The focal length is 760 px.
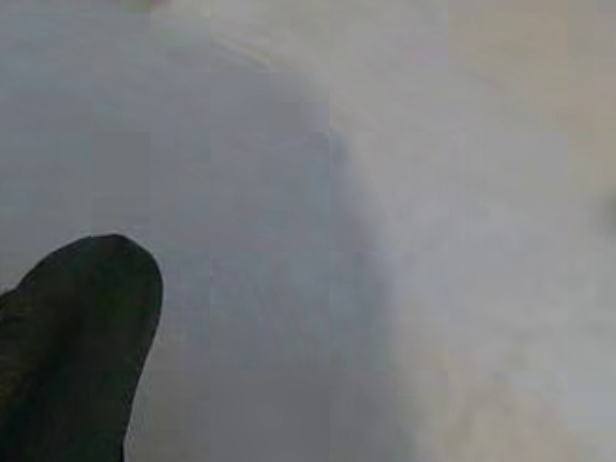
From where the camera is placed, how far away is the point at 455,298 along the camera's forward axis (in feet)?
1.189

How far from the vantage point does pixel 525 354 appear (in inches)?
13.20

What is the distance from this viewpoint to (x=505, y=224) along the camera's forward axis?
1.310 feet

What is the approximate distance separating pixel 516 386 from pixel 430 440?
0.150 feet

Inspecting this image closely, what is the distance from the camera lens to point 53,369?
71 mm

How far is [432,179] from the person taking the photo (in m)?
0.430

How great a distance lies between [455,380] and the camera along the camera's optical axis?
1.078 ft

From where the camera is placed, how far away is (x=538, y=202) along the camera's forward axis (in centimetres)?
40.7

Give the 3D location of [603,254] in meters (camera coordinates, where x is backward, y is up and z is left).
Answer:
(-0.374, -0.012, -0.147)

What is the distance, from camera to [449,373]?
331 mm

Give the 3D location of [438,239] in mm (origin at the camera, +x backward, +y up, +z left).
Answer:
(-395, -5, -68)

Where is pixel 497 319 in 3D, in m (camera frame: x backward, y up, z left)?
(-0.351, -0.041, -0.088)

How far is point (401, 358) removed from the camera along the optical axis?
33.7 centimetres

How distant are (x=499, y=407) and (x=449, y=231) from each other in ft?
0.358
